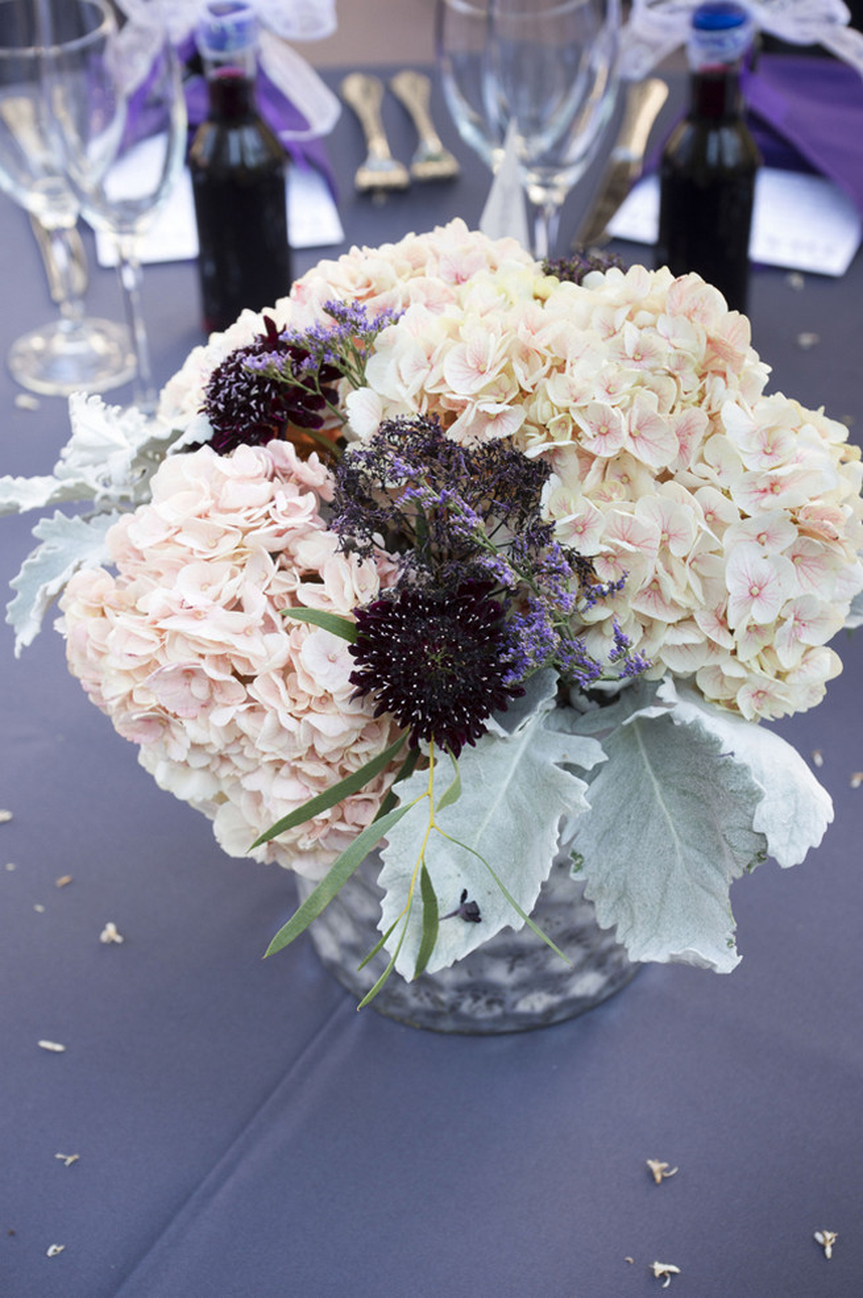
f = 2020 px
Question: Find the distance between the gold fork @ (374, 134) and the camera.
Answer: ~145.8 centimeters.

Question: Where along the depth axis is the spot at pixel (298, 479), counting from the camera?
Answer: ~76.6 centimeters.

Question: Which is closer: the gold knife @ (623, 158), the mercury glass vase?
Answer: The mercury glass vase.

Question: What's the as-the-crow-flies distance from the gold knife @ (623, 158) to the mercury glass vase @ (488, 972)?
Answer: ~75.9 centimeters.

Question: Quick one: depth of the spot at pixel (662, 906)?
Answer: ~73.3 centimeters.

